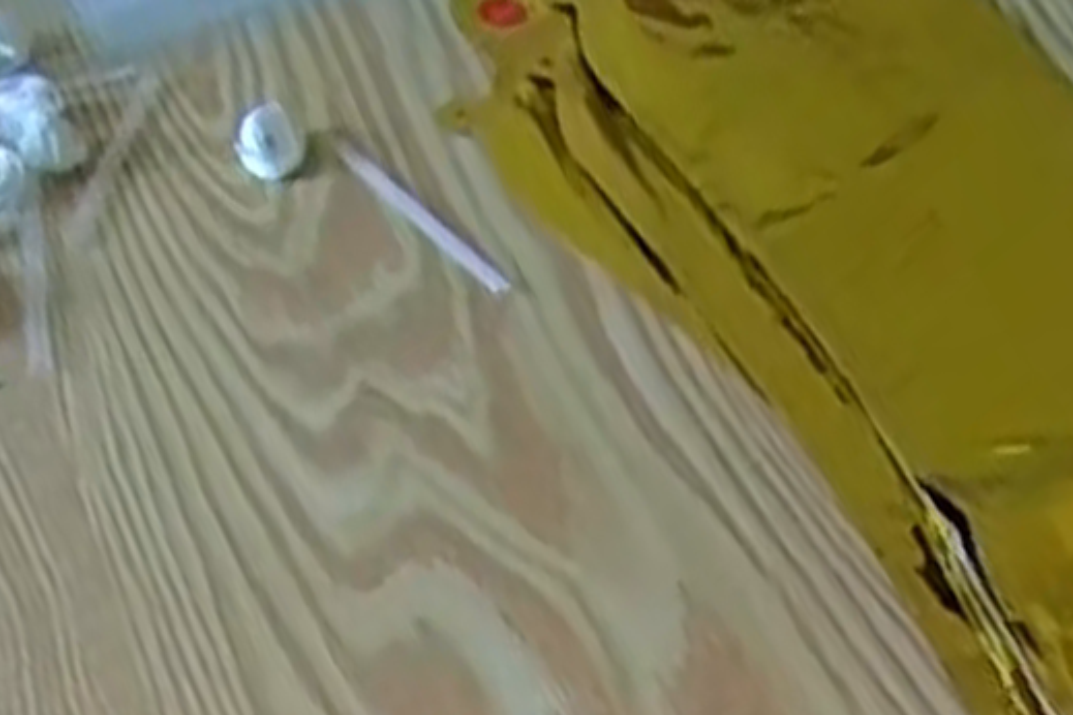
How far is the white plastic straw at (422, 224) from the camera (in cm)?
47.3
